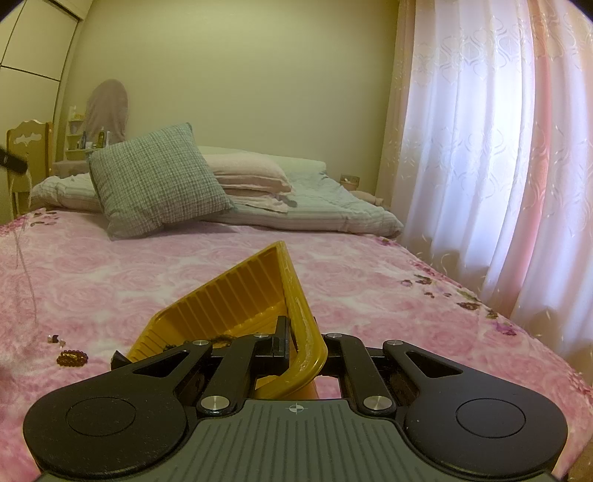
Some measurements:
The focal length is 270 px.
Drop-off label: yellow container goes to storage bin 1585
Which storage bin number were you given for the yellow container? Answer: The yellow container goes to storage bin 1585.
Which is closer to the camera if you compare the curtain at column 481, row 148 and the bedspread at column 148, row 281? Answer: bedspread
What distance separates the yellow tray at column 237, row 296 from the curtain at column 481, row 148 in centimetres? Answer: 145.7
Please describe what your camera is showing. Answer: The picture shows a bedroom where a black and grey gripper is at a tilted yellow ribbed container above a pink floral bedspread, with pillows at the head of the bed and sheer curtains on the right.
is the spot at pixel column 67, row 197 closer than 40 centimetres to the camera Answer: No.
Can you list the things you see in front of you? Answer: I see a bed with a pink floral bedspread, pillows, a yellow container, a small bracelet-like item, curtains, a chair and a wardrobe.
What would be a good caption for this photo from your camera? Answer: A gripper holds a yellow container over a pink floral bed in a curtained bedroom.
